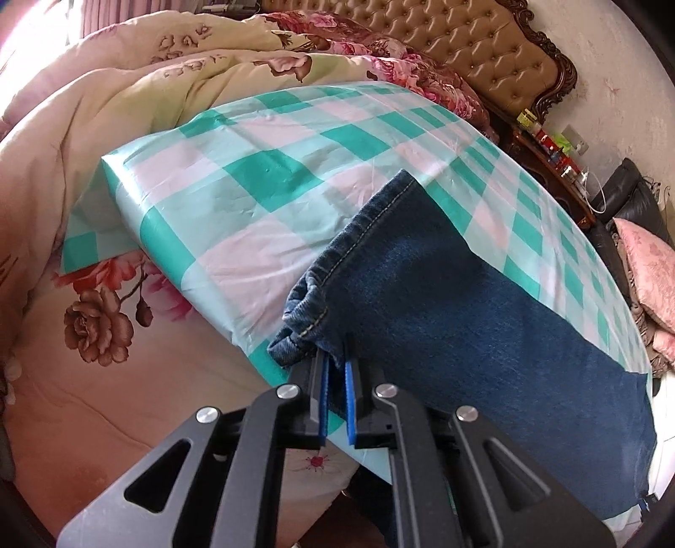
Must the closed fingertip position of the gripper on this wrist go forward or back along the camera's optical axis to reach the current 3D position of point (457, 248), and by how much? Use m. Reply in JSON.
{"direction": "forward", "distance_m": 0.042}

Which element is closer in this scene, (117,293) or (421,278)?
(421,278)

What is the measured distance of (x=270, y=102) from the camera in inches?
9.86

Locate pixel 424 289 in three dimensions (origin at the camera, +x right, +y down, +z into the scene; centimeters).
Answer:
(5.2, 0.7, 14.9)

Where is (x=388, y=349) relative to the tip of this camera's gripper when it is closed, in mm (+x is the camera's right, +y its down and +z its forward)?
(27, 3, 1)

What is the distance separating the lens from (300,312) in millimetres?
108

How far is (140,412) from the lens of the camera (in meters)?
0.167

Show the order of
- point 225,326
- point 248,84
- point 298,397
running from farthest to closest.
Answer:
point 248,84
point 225,326
point 298,397

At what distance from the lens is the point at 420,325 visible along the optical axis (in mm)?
142

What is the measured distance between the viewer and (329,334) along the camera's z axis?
0.351ft

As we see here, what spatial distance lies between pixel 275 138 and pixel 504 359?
0.260 m

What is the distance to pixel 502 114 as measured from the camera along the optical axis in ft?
3.080

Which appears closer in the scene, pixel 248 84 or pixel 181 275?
pixel 181 275

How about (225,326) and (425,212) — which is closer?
(225,326)

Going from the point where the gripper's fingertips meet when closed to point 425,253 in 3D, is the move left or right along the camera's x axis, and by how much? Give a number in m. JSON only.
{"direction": "right", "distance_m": 0.055}

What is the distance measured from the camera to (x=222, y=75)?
11.67 inches

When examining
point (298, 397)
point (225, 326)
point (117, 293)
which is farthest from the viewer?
point (117, 293)

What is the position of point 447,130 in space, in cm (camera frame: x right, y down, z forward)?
(19.0, -25.2, 36.5)

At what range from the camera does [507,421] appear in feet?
0.418

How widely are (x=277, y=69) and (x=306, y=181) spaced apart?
0.335m

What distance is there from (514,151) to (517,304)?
3.321 feet

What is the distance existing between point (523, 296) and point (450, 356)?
0.110 metres

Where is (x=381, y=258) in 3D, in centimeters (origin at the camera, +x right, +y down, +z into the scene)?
(2.5, -1.1, 14.1)

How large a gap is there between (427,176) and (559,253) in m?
0.260

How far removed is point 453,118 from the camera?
0.432 metres

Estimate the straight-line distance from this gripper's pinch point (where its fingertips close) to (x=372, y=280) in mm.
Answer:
38

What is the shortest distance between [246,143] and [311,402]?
20.4cm
